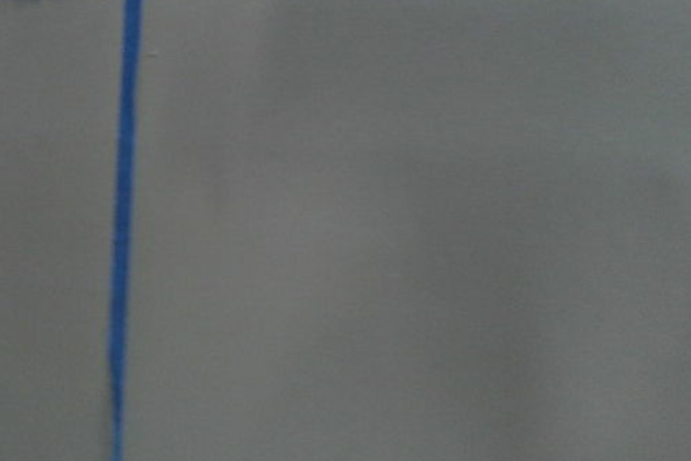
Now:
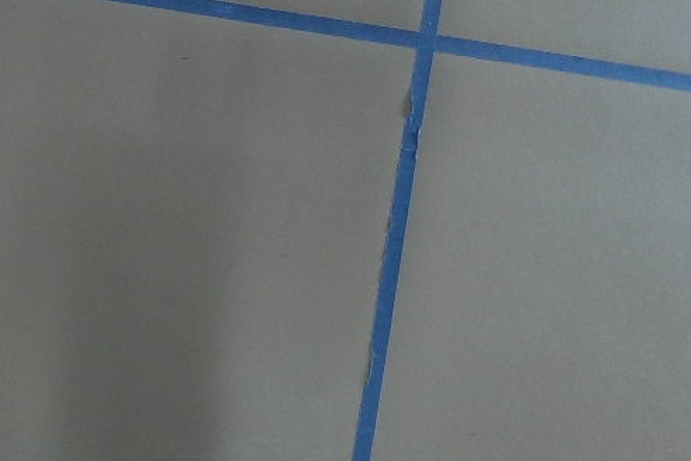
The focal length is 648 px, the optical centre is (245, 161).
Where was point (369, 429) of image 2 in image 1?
out of view
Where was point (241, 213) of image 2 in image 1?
out of view
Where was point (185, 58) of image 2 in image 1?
out of view
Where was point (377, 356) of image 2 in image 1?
out of view
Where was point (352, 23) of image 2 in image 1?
out of view
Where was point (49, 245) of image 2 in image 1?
[538, 325]
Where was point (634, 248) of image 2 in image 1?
out of view
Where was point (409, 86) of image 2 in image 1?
out of view
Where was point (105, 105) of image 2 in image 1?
[591, 128]
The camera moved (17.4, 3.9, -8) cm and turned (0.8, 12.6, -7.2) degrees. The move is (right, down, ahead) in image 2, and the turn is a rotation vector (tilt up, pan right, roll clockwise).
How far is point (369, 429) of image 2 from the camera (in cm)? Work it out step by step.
In image 1: out of view, so can't triangulate
Depth ~ 38.2 cm
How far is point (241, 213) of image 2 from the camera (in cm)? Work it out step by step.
In image 1: out of view, so can't triangulate
Depth ~ 39.0 cm
